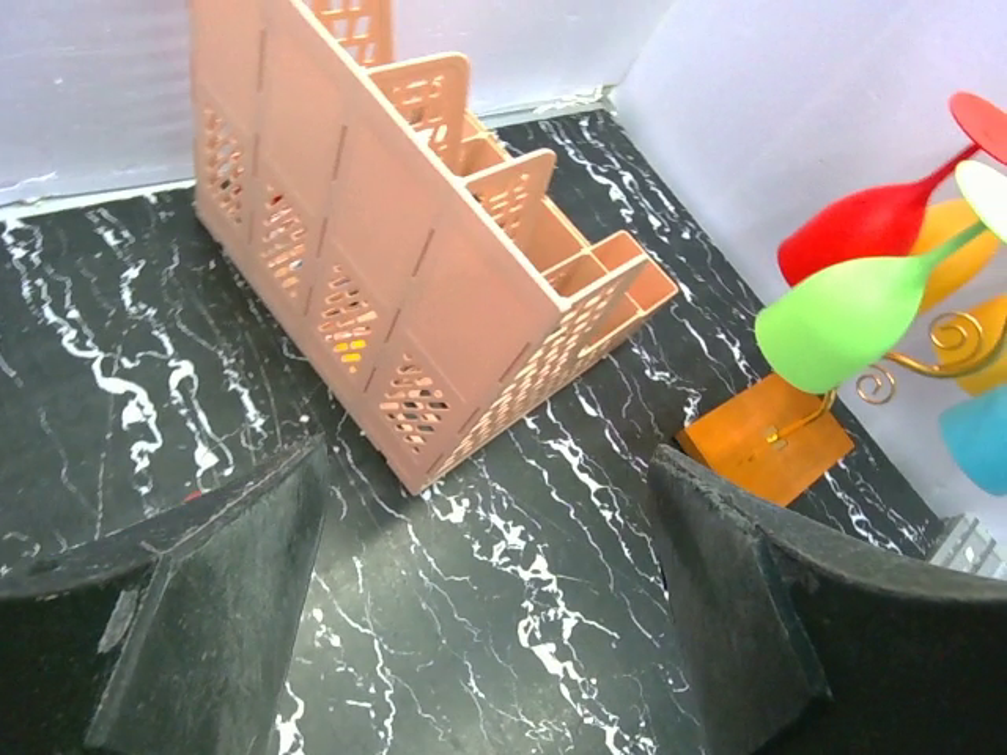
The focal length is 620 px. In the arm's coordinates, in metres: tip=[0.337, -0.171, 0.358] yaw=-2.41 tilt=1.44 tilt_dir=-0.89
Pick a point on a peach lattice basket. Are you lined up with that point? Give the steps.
Peach lattice basket: pixel (411, 252)
Going straight down, the gripper lands at: (301, 653)
Gap right in the picture ~ 0.003 m
Gap up in the picture ~ 0.181 m
Picture right, in the arm's axes = (cos(yaw), sin(yaw)) = (cos(-2.41), sin(-2.41)) = (-0.744, -0.668)
Picture up, in the arm's axes = (-sin(yaw), cos(yaw)) = (0.668, -0.744)
Move = gap right * picture right + gap up * picture up = 0.003 * (-0.744, -0.668) + 0.181 * (0.668, -0.744) = (0.119, -0.137) m
Target = tip + move = (0.337, -0.171) + (0.119, -0.137) = (0.456, -0.308) m
Distance to move = sqrt(0.119**2 + (-0.137)**2) = 0.181 m
Lined up (within 0.02 m)? 0.181 >= 0.02, so no
